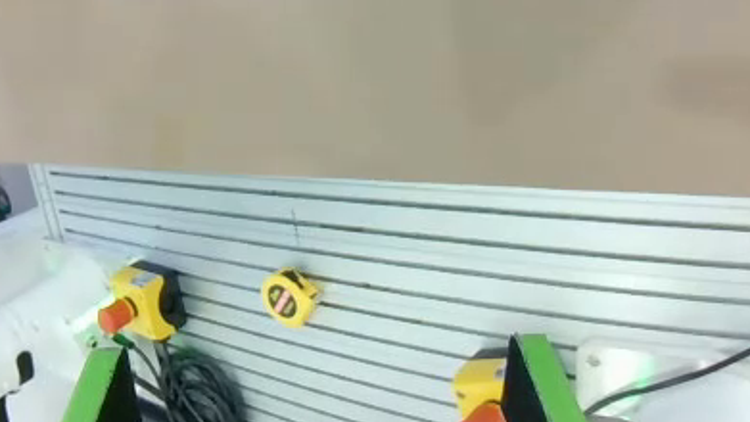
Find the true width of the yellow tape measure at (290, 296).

6.0cm

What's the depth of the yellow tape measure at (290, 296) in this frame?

72.3cm

